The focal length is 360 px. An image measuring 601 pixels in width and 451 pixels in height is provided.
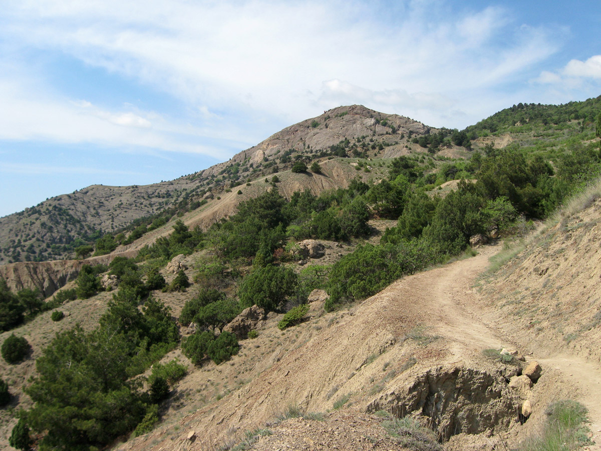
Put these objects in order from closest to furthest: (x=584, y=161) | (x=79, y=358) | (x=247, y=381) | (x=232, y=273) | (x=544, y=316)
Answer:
(x=544, y=316), (x=247, y=381), (x=79, y=358), (x=584, y=161), (x=232, y=273)

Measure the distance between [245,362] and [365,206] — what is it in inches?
1007

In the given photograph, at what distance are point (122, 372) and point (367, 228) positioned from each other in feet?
84.8

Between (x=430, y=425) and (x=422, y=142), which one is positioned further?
(x=422, y=142)

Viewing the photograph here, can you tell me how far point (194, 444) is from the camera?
27.6 feet

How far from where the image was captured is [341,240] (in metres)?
35.2

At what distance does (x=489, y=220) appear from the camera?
2148cm

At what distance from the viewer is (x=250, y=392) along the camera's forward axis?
9.99 m

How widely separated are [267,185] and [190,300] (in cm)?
3527

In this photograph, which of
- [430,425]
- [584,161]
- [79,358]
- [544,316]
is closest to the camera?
[430,425]

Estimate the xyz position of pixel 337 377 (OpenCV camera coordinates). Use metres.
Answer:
(0.84, 3.42, 8.04)

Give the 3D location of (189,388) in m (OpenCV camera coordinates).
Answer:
(-4.75, 6.95, 15.27)

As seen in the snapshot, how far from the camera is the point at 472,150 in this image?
65.9 metres

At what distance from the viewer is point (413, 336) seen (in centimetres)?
770

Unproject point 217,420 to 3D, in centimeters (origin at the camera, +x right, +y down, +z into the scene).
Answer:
(-214, 500, 917)

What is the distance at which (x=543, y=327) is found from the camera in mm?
7598

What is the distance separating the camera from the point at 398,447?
4512mm

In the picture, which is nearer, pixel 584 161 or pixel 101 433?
pixel 101 433

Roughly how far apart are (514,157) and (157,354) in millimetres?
27826

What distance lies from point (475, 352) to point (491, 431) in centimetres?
134

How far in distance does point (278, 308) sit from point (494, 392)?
15586 millimetres

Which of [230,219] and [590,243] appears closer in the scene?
[590,243]

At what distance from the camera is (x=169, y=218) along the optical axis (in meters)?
69.9
